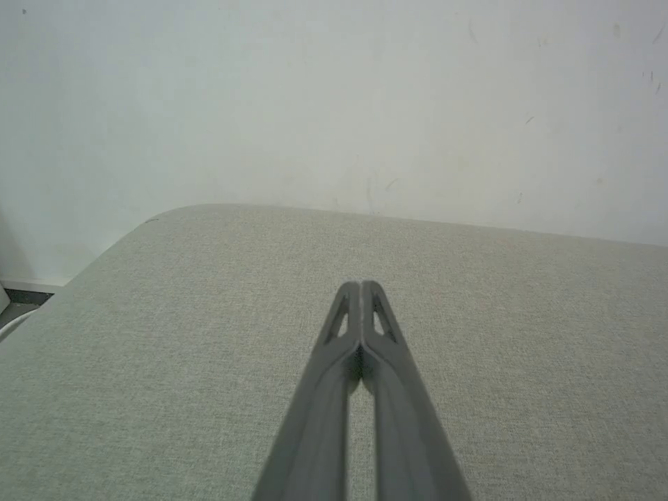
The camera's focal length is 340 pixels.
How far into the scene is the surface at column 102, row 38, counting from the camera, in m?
0.539 meters or so.
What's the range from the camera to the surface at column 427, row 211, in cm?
It's 62.6 centimeters away.
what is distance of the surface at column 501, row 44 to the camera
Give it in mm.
453 millimeters from the camera.
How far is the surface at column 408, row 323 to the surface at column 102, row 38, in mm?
I'd say 624 millimeters.
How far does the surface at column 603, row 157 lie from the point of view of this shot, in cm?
Estimated at 51.5 centimeters.
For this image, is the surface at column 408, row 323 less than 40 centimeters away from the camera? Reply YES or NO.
YES
